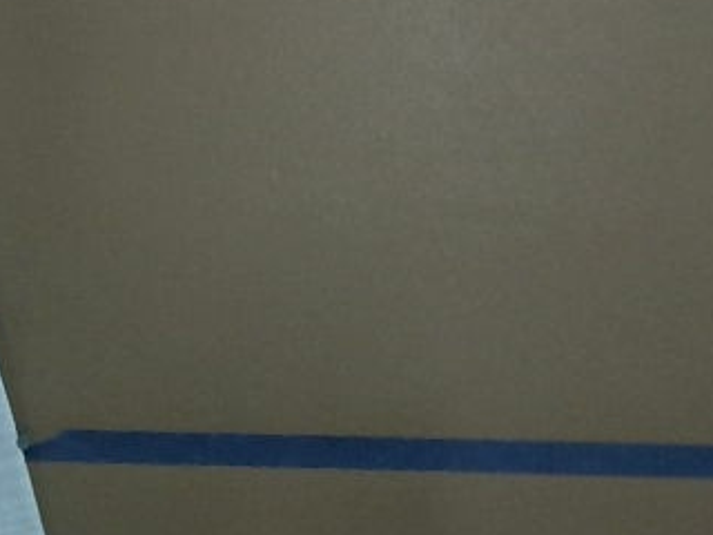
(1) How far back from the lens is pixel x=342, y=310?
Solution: 32.5 centimeters
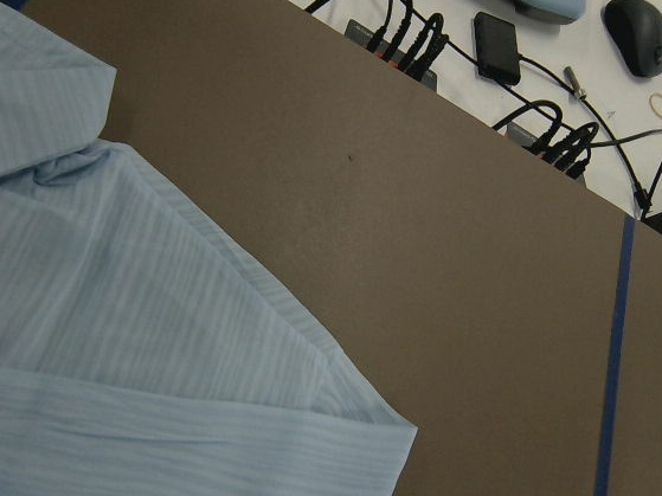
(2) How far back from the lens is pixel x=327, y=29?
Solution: 34.0 centimeters
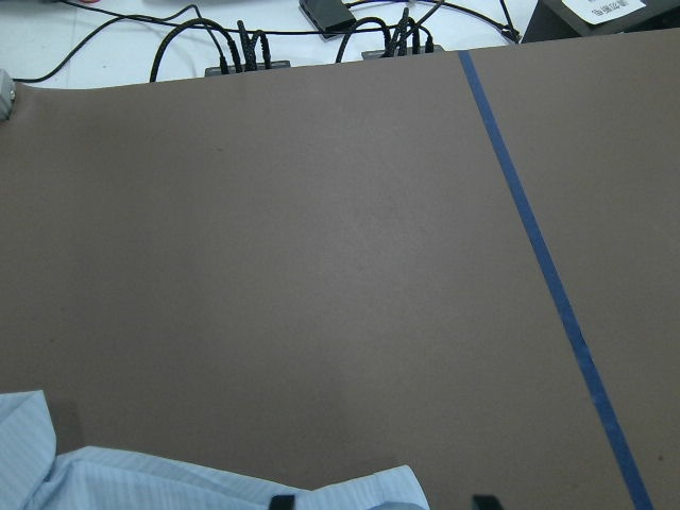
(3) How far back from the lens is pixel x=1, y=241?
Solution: 33.3 centimeters
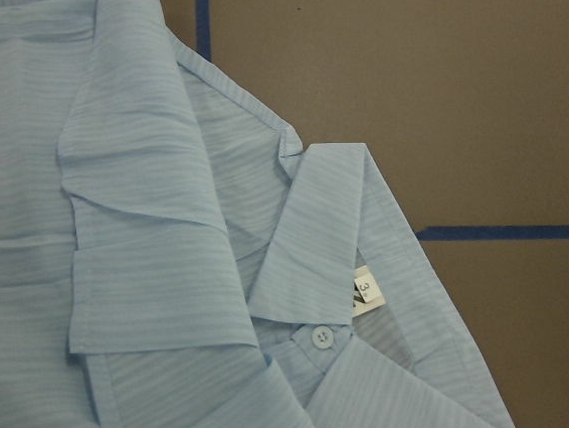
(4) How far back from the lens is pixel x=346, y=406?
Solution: 24.7 centimeters
